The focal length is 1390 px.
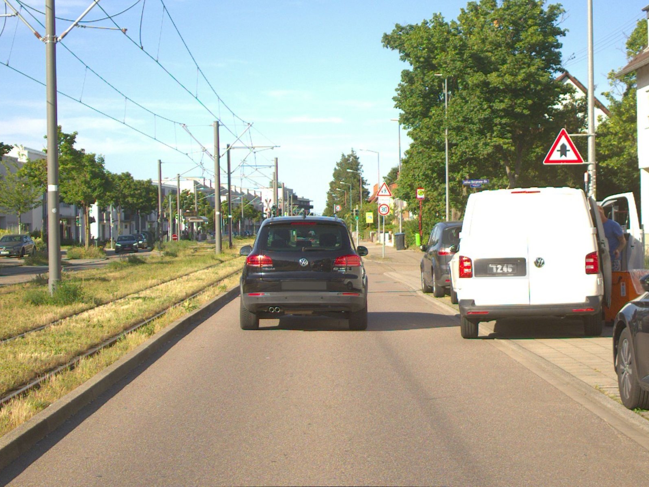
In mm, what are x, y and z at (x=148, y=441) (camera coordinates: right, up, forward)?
(-1233, -1380, 9752)

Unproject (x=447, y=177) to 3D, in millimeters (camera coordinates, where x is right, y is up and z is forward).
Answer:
(6088, 3217, 68898)

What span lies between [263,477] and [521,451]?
6.26 feet

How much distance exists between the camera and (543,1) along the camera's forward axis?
6423cm

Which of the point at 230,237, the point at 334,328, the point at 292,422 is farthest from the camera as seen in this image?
the point at 230,237

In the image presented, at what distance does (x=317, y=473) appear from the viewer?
28.0 feet

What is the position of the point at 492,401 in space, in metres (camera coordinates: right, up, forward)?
(1.42, -1.33, 11.77)

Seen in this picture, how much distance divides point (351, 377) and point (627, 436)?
14.2 ft

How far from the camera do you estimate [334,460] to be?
29.3ft

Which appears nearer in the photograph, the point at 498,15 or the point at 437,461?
the point at 437,461

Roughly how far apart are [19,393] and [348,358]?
401 centimetres

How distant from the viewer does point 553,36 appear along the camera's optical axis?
204 feet

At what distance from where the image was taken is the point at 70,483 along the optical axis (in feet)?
26.8

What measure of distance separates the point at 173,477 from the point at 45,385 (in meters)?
5.35

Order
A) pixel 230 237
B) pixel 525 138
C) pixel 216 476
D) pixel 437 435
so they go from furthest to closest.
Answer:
pixel 230 237, pixel 525 138, pixel 437 435, pixel 216 476

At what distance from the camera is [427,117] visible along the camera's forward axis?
2669 inches

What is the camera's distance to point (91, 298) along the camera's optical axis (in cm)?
2800

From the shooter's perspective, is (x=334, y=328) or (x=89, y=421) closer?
(x=89, y=421)

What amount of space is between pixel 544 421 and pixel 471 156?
56.5 metres

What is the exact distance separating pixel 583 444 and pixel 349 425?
1.84 metres

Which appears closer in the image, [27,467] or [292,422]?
[27,467]

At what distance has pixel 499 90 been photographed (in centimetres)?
6293

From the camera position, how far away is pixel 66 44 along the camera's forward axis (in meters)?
28.0
